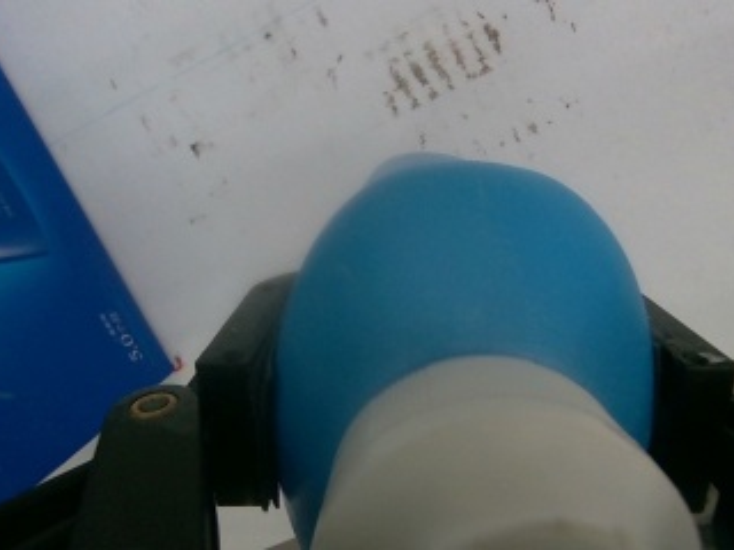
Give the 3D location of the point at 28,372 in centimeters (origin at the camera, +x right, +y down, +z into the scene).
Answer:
(-14.8, 4.3, 22.2)

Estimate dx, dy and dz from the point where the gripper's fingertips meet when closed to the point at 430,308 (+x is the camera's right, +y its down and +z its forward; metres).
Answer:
(-0.005, -0.003, -0.041)

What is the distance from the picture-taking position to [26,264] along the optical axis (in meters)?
0.246

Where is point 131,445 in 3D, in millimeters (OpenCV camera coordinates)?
(-29, 21, 63)

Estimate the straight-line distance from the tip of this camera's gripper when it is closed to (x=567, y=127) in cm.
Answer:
21.6

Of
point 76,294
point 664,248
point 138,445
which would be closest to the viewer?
point 138,445

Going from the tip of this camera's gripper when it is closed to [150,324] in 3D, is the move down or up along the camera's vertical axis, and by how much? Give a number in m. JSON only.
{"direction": "down", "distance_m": 0.024}

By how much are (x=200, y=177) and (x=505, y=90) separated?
184 millimetres

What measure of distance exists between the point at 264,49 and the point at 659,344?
26.6 cm

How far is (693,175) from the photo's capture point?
28.1cm

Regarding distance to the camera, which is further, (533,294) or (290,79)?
(290,79)

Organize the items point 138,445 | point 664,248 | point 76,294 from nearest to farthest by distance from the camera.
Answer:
point 138,445
point 76,294
point 664,248

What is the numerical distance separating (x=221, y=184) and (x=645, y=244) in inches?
10.09

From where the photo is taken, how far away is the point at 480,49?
0.275 metres

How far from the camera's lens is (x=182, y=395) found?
7.3cm

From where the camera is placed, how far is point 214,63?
0.285 m

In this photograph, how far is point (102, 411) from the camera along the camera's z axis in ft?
0.826

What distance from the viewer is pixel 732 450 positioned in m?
0.069

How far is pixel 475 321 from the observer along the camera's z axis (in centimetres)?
7.0

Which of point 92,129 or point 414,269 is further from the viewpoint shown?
point 92,129

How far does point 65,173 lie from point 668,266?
14.46 inches

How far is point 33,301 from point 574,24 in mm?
313

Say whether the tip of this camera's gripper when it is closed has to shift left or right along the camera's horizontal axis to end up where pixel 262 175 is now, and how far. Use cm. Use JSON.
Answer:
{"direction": "left", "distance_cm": 7.6}

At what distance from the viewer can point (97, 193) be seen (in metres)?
0.304

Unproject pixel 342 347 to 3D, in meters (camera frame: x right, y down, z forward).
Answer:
(-0.004, 0.011, 0.076)

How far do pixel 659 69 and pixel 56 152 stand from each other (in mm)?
352

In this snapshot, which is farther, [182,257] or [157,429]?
[182,257]
